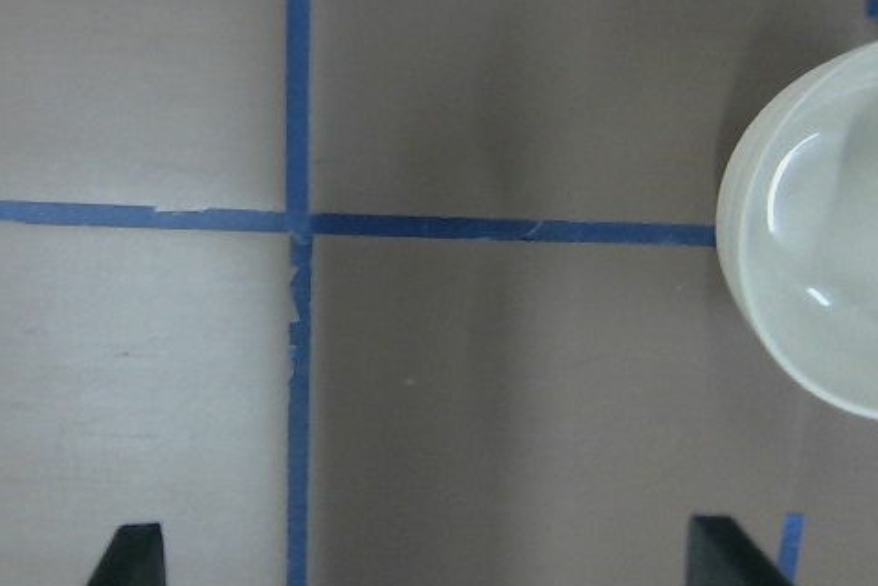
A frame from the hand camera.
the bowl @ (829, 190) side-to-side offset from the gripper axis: 22.9 centimetres to the right
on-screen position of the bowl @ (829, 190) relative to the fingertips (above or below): above
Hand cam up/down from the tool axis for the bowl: up
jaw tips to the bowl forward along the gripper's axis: 28.4 centimetres
